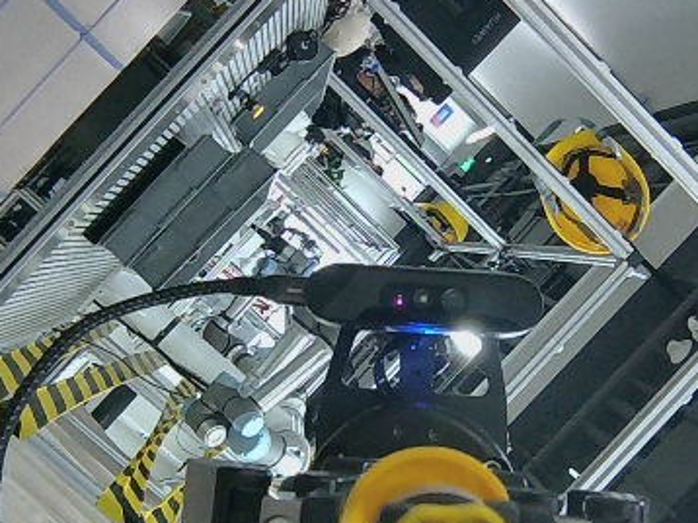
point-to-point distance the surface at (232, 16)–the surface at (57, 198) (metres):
0.51
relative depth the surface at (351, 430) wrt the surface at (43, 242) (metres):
-1.58
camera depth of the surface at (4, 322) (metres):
2.00
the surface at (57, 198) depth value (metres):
1.85
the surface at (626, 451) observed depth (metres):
1.30
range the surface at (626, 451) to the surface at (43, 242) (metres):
1.21
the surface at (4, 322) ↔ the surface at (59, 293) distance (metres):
0.32
